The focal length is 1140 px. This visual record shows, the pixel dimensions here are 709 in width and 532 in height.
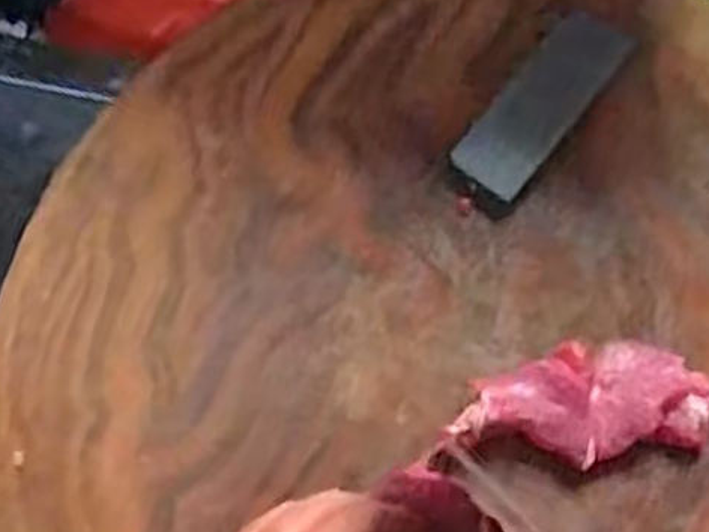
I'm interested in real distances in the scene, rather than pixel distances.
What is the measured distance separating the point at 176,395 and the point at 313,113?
0.495ft

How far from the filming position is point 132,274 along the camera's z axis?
516 mm

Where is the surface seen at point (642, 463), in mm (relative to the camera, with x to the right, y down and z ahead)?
(124, 86, 491)

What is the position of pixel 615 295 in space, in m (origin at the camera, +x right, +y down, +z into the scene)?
(0.118, 0.014, 0.523)

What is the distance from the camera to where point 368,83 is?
21.84 inches

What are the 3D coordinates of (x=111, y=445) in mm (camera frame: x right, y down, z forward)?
(-104, 77, 482)

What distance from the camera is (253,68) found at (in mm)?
555

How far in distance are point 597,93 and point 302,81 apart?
0.460 ft

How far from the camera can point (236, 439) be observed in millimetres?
491

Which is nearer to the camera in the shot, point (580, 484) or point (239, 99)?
point (580, 484)

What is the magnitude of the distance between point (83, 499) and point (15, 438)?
0.134 feet

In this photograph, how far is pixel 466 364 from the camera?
50.3cm

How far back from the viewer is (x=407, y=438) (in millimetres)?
490

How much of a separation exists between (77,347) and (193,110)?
127 millimetres

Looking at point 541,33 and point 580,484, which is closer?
point 580,484

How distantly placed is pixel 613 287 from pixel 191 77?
22.2cm

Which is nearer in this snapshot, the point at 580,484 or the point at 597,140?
the point at 580,484

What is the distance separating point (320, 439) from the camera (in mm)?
493

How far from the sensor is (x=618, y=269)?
1.736 ft

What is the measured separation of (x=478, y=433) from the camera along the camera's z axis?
47.9 cm

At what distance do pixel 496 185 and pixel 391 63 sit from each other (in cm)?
8.0
